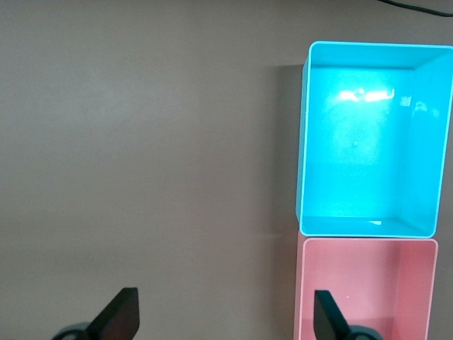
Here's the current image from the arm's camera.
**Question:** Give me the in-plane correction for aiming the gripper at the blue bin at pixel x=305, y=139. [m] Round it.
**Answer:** right: 0.11, then up: 0.10

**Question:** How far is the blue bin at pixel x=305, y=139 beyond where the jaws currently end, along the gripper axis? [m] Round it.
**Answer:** 0.35

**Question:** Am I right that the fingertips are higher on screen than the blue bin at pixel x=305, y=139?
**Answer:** no

